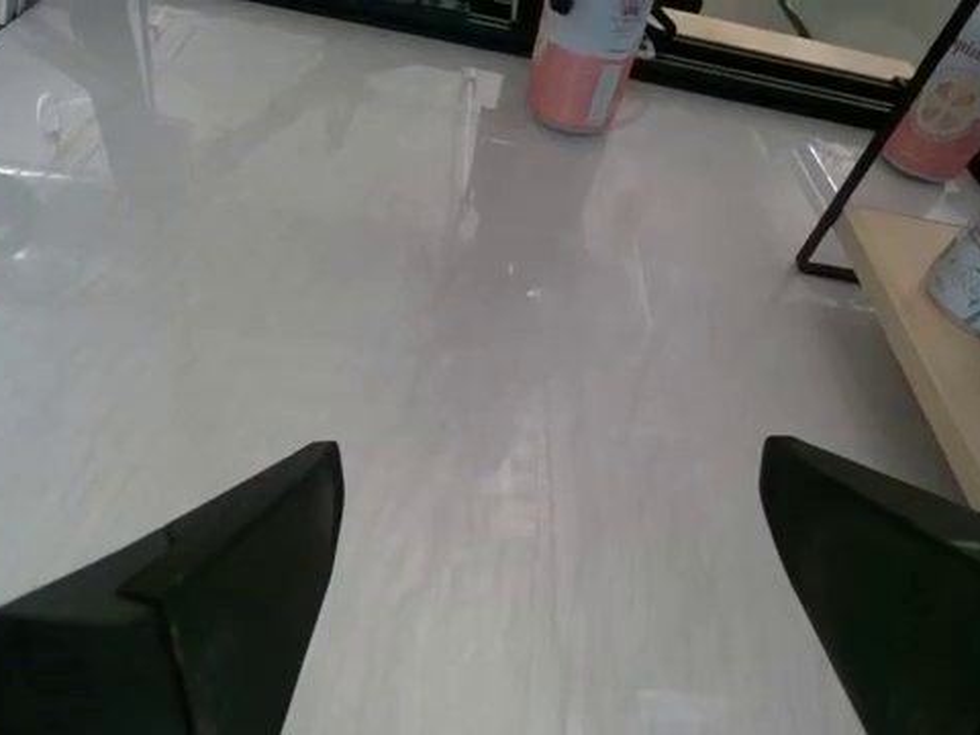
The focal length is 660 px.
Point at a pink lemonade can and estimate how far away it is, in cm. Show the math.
Location: (586, 54)
Endpoints: (536, 48), (629, 71)
Apparent span = sqrt((629 - 536)**2 + (71 - 48)**2) = 96 px
Physical span ~ 6.3 cm
Depth = focal length * physical span / apparent span = 660 * 6.3 / 96 = 43.3 cm
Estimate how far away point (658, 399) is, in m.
0.307
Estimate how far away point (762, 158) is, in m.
0.486
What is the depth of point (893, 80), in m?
0.586
